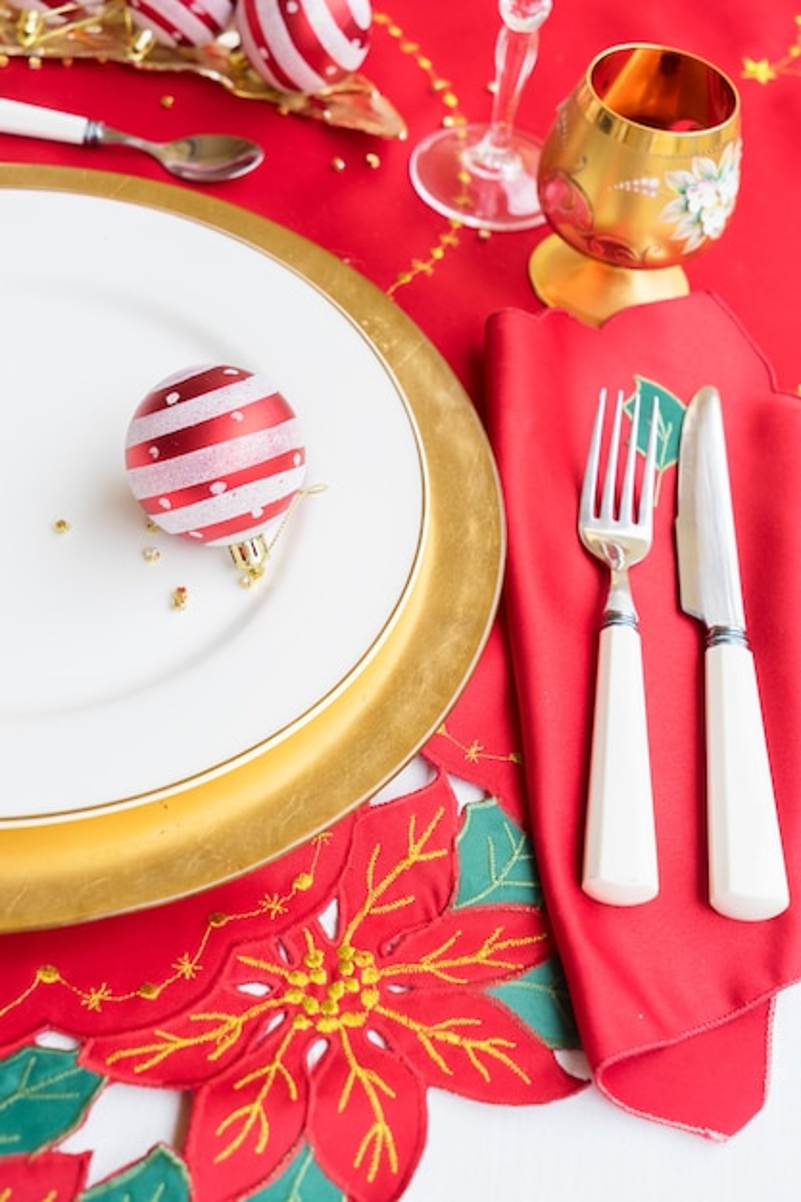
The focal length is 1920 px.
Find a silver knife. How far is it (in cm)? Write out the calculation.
Position in the image: (727, 680)
Edge pixels: (696, 396), (753, 918)
Span in the image = sqrt((753 - 696)^2 + (918 - 396)^2) = 525 px
Physical span: about 17.7 cm
Distance from the camera = focal length * physical span / span in the image = 1920 * 17.7 / 525 = 64.7 cm
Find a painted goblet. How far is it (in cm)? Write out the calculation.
Position in the image: (634, 179)
Edge pixels: (582, 319), (684, 52)
Span in the image = sqrt((684 - 582)^2 + (319 - 52)^2) = 286 px
Physical span: about 11.2 cm
Distance from the camera = focal length * physical span / span in the image = 1920 * 11.2 / 286 = 75.2 cm
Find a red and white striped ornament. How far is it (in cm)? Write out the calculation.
Position in the image: (216, 456)
Edge pixels: (148, 392), (279, 519)
Span in the image = sqrt((279 - 148)^2 + (519 - 392)^2) = 182 px
Physical span: about 5.9 cm
Distance from the camera = focal length * physical span / span in the image = 1920 * 5.9 / 182 = 62.2 cm
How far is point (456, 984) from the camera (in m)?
0.600
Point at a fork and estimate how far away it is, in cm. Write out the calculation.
Position in the image: (621, 673)
Edge pixels: (621, 392), (621, 903)
Span in the image = 903 - 392 = 511 px
Physical span: about 16.6 cm
Distance from the camera = focal length * physical span / span in the image = 1920 * 16.6 / 511 = 62.4 cm
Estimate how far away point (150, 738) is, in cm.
58.9
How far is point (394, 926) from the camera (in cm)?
61.1
